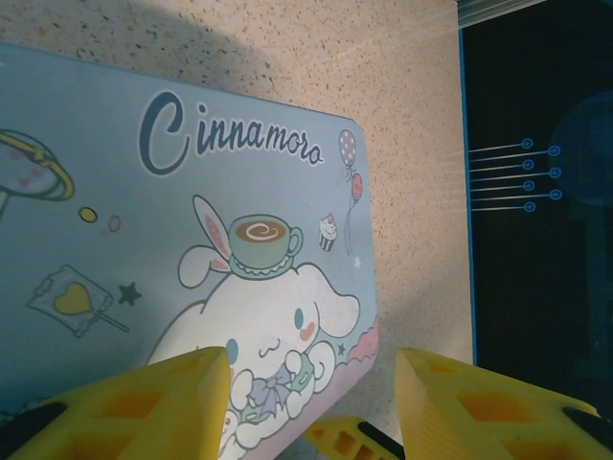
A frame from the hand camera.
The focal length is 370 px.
Q: What's the distance to the blue rail at (x=467, y=189) from the camera position in cm? A rough figure will do. Digits only.
A: 68
Q: The surface at (x=398, y=61) and the blue rail at (x=467, y=189): distance in cm? A rough figure will do. Digits only.
A: 34
Q: Now find how far the surface at (x=569, y=234) is from the surface at (x=134, y=352). (Unit: cm) A rough figure will do. Digits only.
A: 71
Q: What's the range from the camera to the surface at (x=569, y=234) in cm? A rough figure will do. Digits only.
A: 62
Q: Can you tell how much farther the camera is from the surface at (x=398, y=61) than from the surface at (x=184, y=89) in cm? A rough figure will do. Digits only.
A: 32
